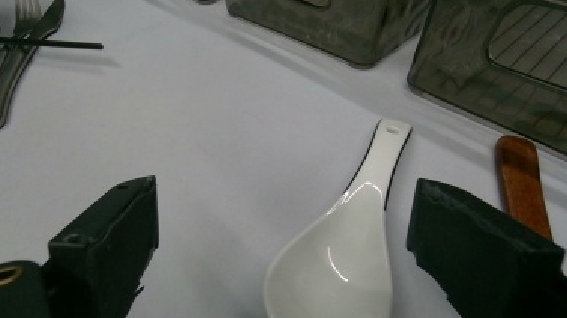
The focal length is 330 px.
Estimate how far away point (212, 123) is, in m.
0.197
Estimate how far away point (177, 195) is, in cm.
16.3
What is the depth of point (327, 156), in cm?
17.2
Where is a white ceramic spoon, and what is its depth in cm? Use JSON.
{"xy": [329, 278], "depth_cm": 11.7}
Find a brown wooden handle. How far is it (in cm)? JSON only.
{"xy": [516, 153], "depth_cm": 15.5}
